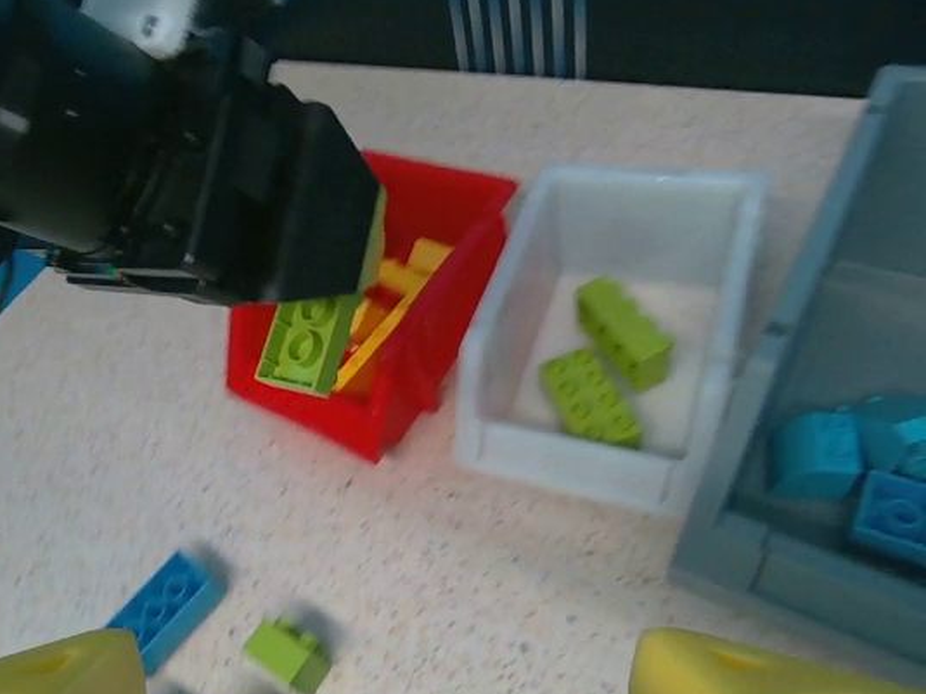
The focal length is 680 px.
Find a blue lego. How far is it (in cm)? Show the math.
Location: (816, 464)
Edges: (813, 412), (818, 499)
Apparent span = √((818 − 813)² + (499 − 412)²) = 87 px
Real span ≈ 4.1 cm
Distance from the camera = focal length × real span ÷ apparent span = 680 × 4.1 ÷ 87 = 32.0 cm
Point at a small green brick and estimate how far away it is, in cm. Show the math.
Location: (627, 336)
Edges: (578, 288), (665, 375)
Apparent span = √((665 − 578)² + (375 − 288)²) = 123 px
Real span ≈ 6.9 cm
Distance from the camera = focal length × real span ÷ apparent span = 680 × 6.9 ÷ 123 = 38.1 cm
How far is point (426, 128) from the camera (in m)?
0.583
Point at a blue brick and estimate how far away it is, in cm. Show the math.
Location: (182, 594)
Edges: (141, 588), (189, 633)
Apparent span = √((189 − 141)² + (633 − 588)²) = 66 px
Real span ≈ 3.6 cm
Distance from the camera = focal length × real span ÷ apparent span = 680 × 3.6 ÷ 66 = 37.1 cm
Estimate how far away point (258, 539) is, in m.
0.396
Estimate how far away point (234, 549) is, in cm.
39.7
